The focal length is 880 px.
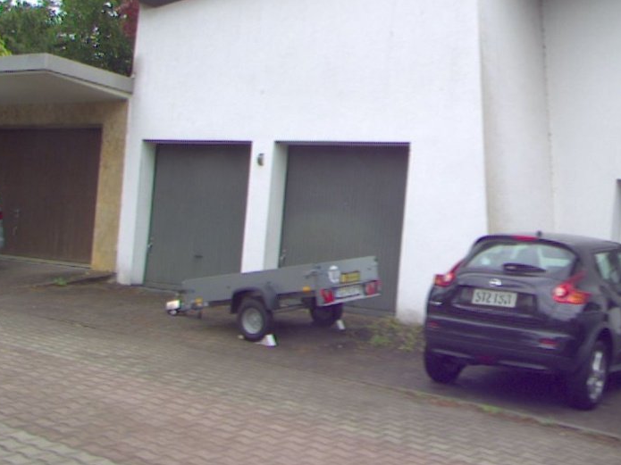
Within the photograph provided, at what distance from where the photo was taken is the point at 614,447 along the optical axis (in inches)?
258

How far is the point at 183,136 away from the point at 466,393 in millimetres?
7576

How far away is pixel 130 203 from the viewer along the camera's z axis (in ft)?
49.1

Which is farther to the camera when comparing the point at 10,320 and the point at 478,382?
the point at 10,320

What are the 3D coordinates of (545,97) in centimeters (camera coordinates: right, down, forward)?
(337, -188, 1241)

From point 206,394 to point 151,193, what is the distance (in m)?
8.10

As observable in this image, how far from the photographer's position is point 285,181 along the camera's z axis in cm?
1323

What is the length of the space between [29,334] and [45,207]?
7.17m

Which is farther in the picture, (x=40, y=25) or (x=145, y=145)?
(x=40, y=25)

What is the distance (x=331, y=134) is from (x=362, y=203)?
1.01 meters

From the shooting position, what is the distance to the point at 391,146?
1214 centimetres

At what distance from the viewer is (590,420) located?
24.1 ft

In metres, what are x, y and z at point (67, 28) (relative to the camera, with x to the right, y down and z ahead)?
(-8.71, -7.21, 35.46)

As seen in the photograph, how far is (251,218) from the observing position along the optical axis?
523 inches

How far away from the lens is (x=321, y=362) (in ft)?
30.4

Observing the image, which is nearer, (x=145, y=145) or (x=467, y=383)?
(x=467, y=383)

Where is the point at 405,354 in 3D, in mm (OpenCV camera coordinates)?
(1064, 1313, 9775)

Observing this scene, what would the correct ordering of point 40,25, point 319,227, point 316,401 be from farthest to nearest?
point 40,25 → point 319,227 → point 316,401

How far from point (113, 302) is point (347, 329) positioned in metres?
3.49

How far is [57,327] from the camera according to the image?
10504 mm

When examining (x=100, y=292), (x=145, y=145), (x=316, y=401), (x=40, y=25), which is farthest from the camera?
(x=40, y=25)

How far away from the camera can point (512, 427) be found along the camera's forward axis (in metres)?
6.95

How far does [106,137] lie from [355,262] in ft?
21.3
